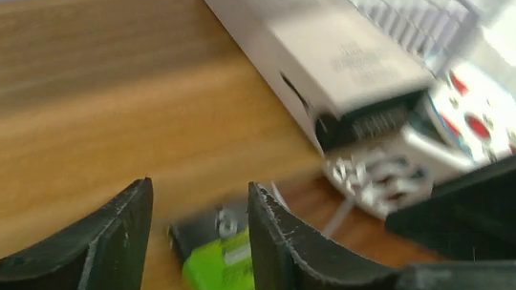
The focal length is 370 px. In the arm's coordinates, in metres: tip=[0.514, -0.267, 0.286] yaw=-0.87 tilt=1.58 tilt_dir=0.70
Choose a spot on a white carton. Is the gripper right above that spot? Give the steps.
White carton: at (344, 79)
Where the gripper would land: (199, 206)
Offset right in the image ≈ 0.062 m
Offset up in the image ≈ 0.044 m
Image right, in the arm's axes = (cos(yaw), sin(yaw)) = (cos(-0.87), sin(-0.87)) = (0.645, -0.764)
Image up, in the arm's axes = (-sin(yaw), cos(yaw)) = (0.764, 0.645)
Move = offset right * image right + offset up * image up = 0.062 * (0.645, -0.764) + 0.044 * (0.764, 0.645) = (0.074, -0.019) m
Target = tip + move = (0.514, -0.267) + (0.074, -0.019) = (0.588, -0.286) m
Length of the move = sqrt(0.074^2 + (-0.019)^2) = 0.076 m
Lined up (within 0.02 m)? 0.076 >= 0.02, so no
